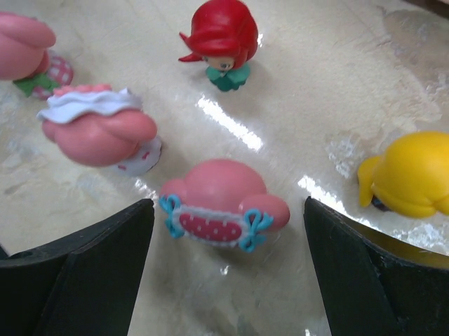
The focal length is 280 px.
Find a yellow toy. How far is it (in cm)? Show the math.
Pixel: (407, 178)
Endpoints: (403, 136), (403, 214)
Apparent span = 214 - 136 = 78 px
Physical span ~ 3.1 cm
Distance = focal length * physical span / apparent span = 280 * 3.1 / 78 = 11.1 cm
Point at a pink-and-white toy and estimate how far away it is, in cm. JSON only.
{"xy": [222, 206], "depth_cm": 10.7}
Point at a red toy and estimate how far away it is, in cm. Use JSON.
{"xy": [222, 40], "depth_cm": 12.5}
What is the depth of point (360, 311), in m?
0.084
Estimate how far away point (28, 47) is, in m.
0.157
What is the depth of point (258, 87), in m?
0.170
